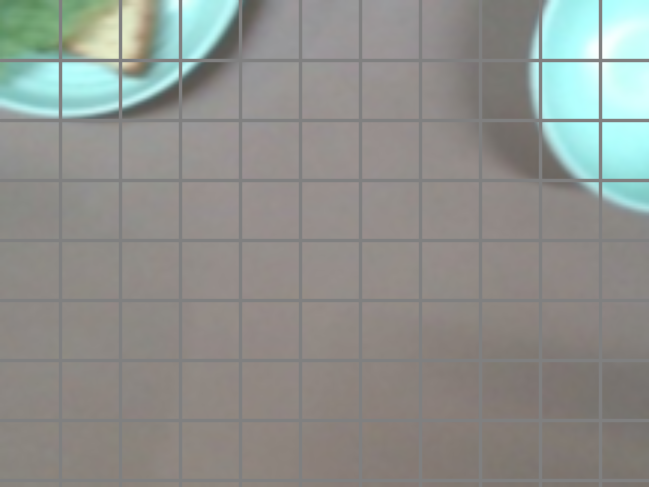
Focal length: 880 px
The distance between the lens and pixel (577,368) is four hundred seventy-seven millimetres.
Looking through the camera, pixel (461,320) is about four hundred seventy-seven millimetres away.
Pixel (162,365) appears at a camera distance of four hundred ninety-seven millimetres.
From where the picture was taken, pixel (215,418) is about five hundred millimetres away.
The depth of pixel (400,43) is four hundred fifty-two millimetres.
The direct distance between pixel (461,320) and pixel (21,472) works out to two hundred seventy-one millimetres.
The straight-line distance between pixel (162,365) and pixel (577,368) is two hundred thirty-two millimetres.
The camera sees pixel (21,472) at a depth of five hundred seventeen millimetres.
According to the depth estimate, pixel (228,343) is four hundred ninety-one millimetres from the camera.
